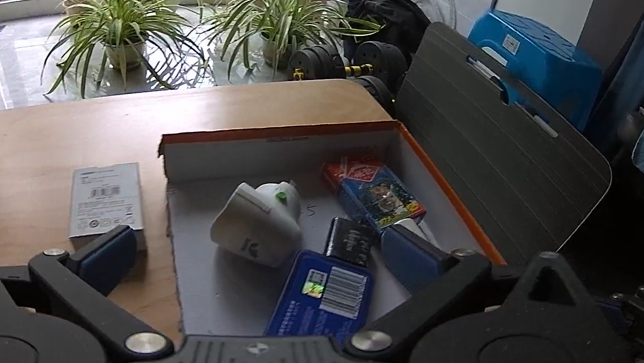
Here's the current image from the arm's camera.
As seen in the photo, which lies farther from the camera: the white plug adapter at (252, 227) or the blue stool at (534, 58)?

The blue stool.

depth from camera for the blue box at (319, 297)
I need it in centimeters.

20.8 centimeters.

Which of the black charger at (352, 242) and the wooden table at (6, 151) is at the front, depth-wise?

The black charger.

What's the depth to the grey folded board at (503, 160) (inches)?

25.0 inches.

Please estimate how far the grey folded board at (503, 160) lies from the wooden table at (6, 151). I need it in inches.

30.7 inches.

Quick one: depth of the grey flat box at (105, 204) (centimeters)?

25.2 centimeters.

